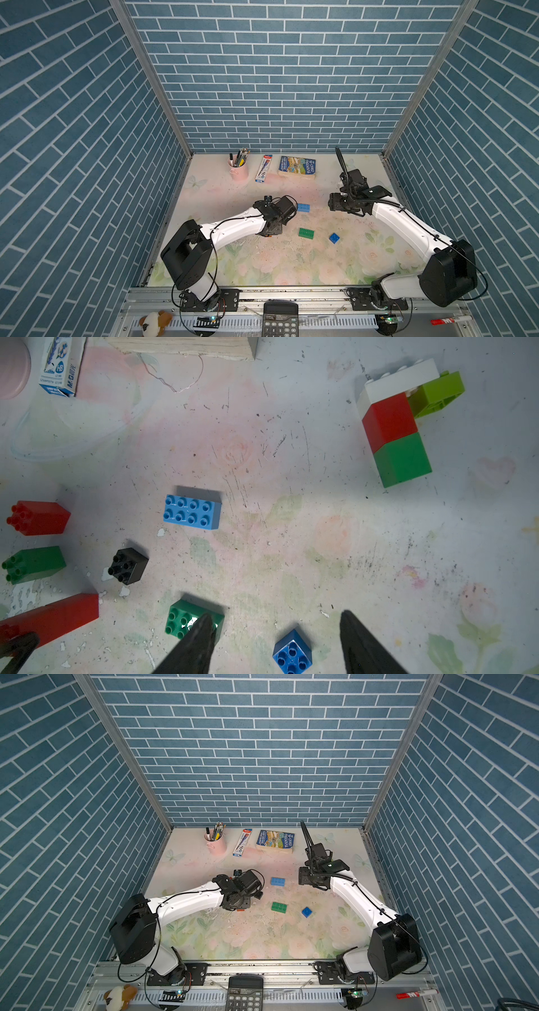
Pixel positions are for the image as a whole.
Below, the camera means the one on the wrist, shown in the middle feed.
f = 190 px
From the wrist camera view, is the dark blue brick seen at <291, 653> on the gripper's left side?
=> No
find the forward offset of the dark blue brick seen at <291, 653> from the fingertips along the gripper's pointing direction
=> 59 millimeters
